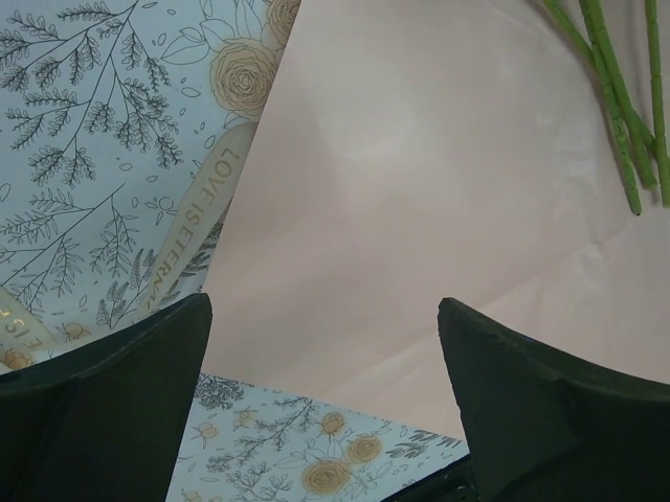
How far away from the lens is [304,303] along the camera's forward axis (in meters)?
0.275

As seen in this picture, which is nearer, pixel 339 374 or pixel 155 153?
pixel 155 153

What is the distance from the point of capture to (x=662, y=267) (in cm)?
30.0

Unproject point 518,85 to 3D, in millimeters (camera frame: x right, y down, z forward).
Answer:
(113, -100, 239)

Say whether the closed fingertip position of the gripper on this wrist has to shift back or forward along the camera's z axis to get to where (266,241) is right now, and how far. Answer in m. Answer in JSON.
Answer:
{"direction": "forward", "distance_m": 0.105}

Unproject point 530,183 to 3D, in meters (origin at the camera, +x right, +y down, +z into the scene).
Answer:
(0.131, -0.046, 0.263)

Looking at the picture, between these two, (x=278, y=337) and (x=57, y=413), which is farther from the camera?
(x=278, y=337)

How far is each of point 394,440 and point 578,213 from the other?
0.718 feet

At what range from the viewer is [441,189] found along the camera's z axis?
258 mm

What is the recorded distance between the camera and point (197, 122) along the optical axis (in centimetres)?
22.9

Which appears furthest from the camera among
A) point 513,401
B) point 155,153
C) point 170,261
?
point 170,261

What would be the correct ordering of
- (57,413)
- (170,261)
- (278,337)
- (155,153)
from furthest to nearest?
(278,337), (170,261), (155,153), (57,413)

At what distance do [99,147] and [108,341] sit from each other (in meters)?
0.170

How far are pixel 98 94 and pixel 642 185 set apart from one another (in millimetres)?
342

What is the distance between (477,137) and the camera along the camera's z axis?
248 mm

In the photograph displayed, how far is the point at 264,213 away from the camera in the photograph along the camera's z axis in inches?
9.74

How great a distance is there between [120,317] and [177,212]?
0.081 meters

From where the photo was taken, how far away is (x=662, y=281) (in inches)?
11.99

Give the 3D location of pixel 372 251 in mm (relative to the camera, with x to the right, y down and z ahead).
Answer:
(30, -2, 268)

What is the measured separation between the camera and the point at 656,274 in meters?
0.302

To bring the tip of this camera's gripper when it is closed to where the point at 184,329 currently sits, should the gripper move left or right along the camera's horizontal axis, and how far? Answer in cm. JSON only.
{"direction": "left", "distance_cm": 4.1}

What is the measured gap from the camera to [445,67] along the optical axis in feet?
0.760

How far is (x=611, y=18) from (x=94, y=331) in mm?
368

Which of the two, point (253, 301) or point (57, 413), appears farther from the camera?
point (253, 301)

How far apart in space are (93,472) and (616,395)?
0.091 m

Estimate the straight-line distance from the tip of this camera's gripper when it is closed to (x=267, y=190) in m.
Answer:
0.113

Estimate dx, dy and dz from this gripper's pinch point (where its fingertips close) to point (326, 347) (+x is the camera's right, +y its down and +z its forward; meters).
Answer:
(0.001, 0.047, 0.140)
